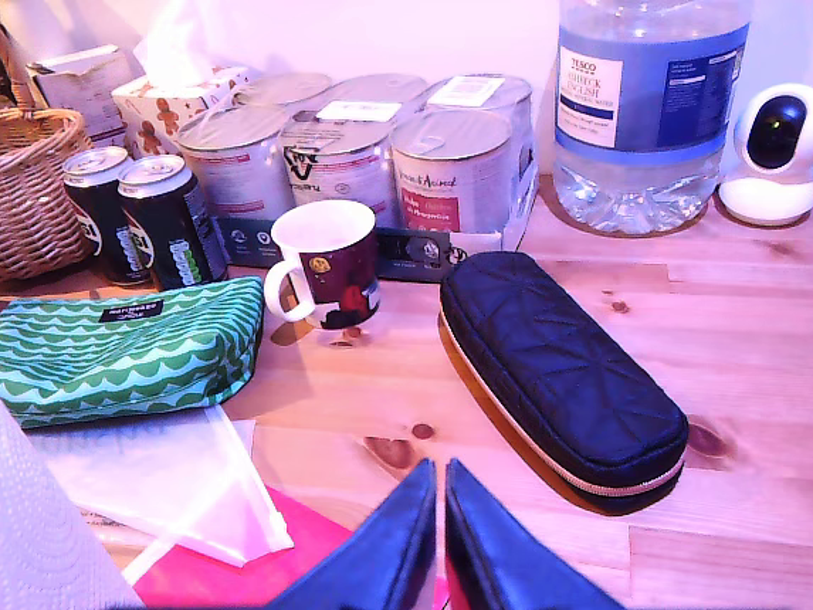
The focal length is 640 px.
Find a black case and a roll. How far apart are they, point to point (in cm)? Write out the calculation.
Black case: at (562, 369), depth ≈ 40.0 cm
Roll: at (23, 569), depth ≈ 20.8 cm
Gap across the image ≈ 22.2 cm
Depth gap = 40.0 - 20.8 = 19.2 cm
Distance = √(gap across the image² + depth gap²) = √(22.2² + 19.2²) = 29.4 cm
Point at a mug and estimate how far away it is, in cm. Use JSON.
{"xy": [328, 261], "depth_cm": 48.5}
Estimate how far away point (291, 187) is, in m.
0.569
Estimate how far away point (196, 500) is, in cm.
39.8
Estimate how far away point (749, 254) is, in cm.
56.1
